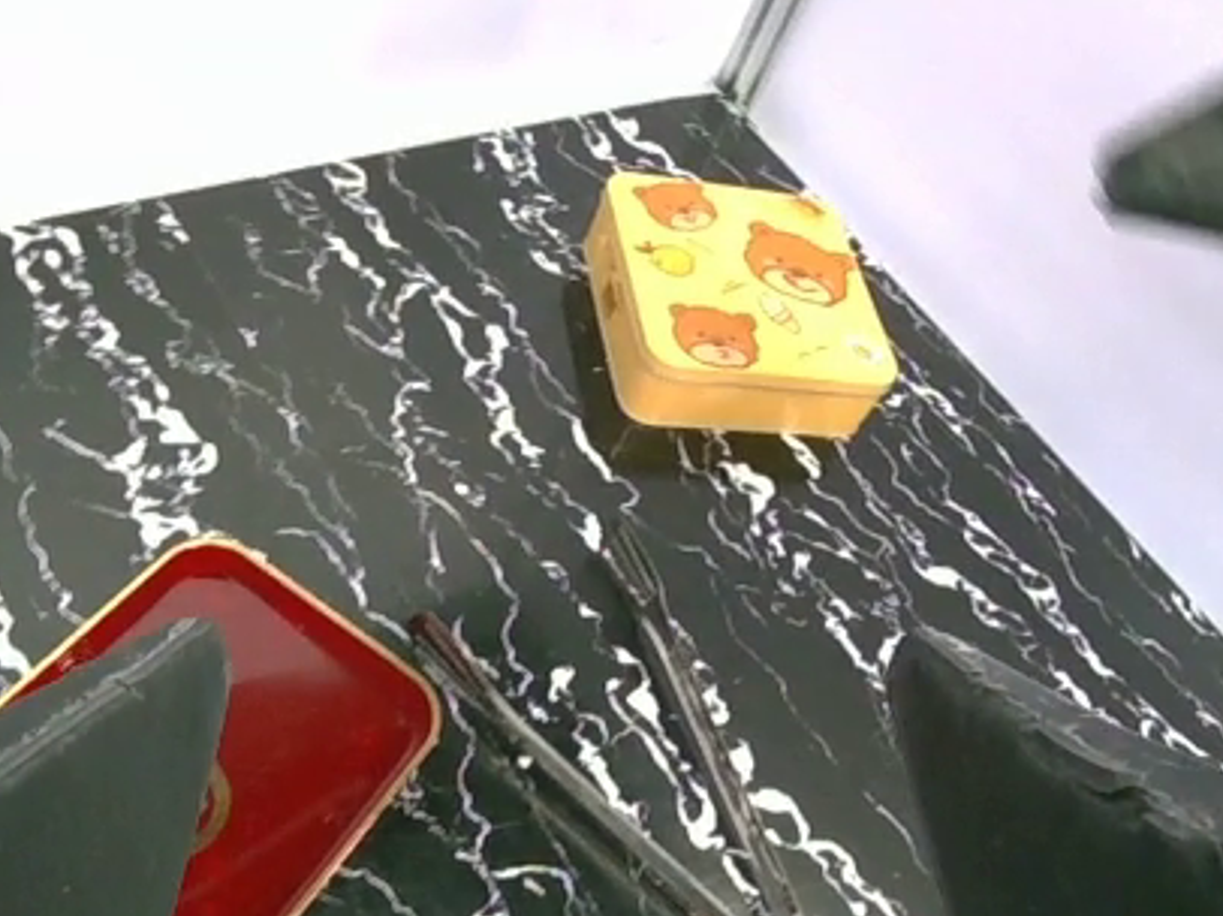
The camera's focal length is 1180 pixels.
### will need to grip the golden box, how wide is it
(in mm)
197 millimetres.

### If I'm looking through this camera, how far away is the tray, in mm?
574 millimetres.

